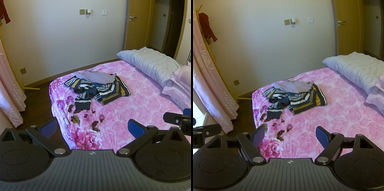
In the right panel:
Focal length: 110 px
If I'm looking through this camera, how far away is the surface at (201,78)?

0.800 m.

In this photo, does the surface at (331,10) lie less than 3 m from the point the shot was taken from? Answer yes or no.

Yes.

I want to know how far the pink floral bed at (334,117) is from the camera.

0.610 m.

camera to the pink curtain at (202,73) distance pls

0.872 m.

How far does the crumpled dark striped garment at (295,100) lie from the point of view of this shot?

0.698 m.

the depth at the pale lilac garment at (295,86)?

0.787 m.

